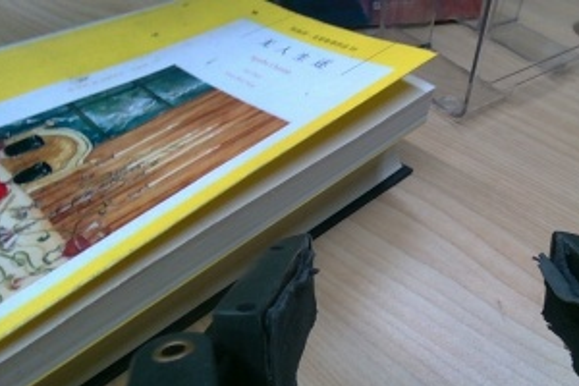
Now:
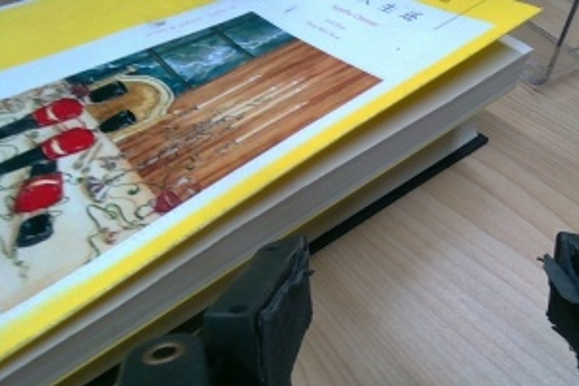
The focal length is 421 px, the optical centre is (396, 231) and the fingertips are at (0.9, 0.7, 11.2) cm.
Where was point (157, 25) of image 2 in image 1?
[79, 81]
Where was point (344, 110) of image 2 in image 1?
[251, 152]
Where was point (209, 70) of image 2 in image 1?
[128, 120]
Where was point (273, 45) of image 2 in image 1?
[192, 95]
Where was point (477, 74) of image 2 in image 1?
[383, 112]
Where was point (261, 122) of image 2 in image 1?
[174, 166]
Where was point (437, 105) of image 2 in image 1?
[342, 143]
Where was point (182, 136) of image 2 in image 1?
[96, 183]
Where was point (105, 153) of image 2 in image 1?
[17, 204]
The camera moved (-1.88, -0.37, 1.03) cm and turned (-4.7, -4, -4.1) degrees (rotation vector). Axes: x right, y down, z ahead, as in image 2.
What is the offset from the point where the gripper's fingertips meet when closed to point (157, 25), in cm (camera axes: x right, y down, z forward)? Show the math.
Same point in image 1: (79, 81)
Lens distortion: small
Corrected for the turn = (79, 81) rotated by (4.7, 4, 4.1) degrees = (125, 28)
Shift in x = 125 - 157 = -32 px
Pixels from centre = 125 - 396 = -271 px
Depth = (focal length * move right - pixels from centre * move ahead) / shift = (421 * (-1.88) - (-271) * 1.03) / (-32) = (-791.48 - (-279.13)) / (-32) = -512.35 / (-32) = 16.0 cm
Right of the camera = (x - centre x) * depth / focal length = (157 - 396) * 16.0 / 421 = -9.1 cm
Down from the camera = (y - centre y) * depth / focal length = (25 - 231) * 16.0 / 421 = -7.8 cm
Offset = (right, down, depth) - fingertips = (-9.1, -7.8, 16.0) - (0.9, 0.7, 11.2) = (-10.0, -8.5, 4.8) cm
Between the fingers? no
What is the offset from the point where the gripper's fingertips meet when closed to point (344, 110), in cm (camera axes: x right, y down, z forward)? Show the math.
Same point in image 1: (251, 152)
Lens distortion: small
Corrected for the turn = (251, 152) rotated by (4.7, 4, 4.1) degrees = (288, 108)
Shift in x = 288 - 344 = -56 px
Pixels from centre = 288 - 396 = -108 px
Depth = (focal length * move right - pixels from centre * move ahead) / shift = (421 * (-1.88) - (-108) * 1.03) / (-56) = (-791.48 - (-111.24)) / (-56) = -680.24 / (-56) = 12.1 cm
Right of the camera = (x - centre x) * depth / focal length = (344 - 396) * 12.1 / 421 = -1.5 cm
Down from the camera = (y - centre y) * depth / focal length = (110 - 231) * 12.1 / 421 = -3.5 cm
Offset = (right, down, depth) - fingertips = (-1.5, -3.5, 12.1) - (0.9, 0.7, 11.2) = (-2.4, -4.2, 0.9) cm
Between the fingers? no
